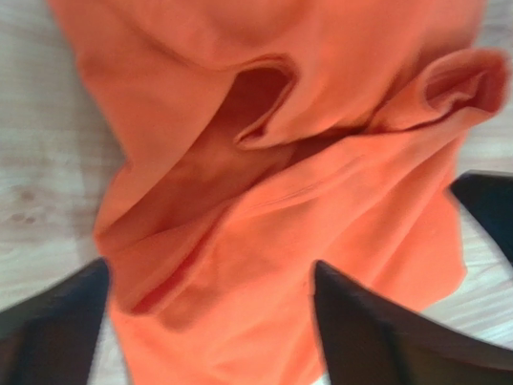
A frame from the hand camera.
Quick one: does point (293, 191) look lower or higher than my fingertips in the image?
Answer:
higher
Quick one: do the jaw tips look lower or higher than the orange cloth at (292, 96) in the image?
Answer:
lower
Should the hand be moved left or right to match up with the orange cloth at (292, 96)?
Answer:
right
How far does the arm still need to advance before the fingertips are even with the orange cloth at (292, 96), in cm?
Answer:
5.1
